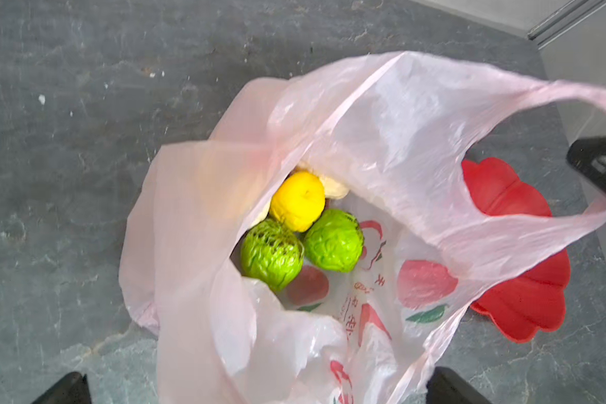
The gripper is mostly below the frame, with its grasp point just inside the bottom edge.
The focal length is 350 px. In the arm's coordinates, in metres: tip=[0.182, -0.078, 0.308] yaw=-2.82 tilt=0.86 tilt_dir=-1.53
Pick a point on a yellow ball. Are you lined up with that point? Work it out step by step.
Yellow ball: at (299, 199)
Where the gripper would land if it went straight down: (167, 348)
Offset right in the image ≈ 0.134 m
Offset up in the image ≈ 0.151 m
Image right, in the arm's axes = (cos(yaw), sin(yaw)) = (cos(-2.82), sin(-2.82)) = (-0.949, -0.316)
Image up, in the arm's axes = (-sin(yaw), cos(yaw)) = (0.316, -0.949)
Move = offset right * image right + offset up * image up = 0.134 * (-0.949, -0.316) + 0.151 * (0.316, -0.949) = (-0.079, -0.186) m
Target = tip + move = (0.182, -0.078) + (-0.079, -0.186) = (0.103, -0.264) m
Length of the move = sqrt((-0.079)^2 + (-0.186)^2) = 0.202 m
Lined up (within 0.02 m)? 0.202 >= 0.02, so no
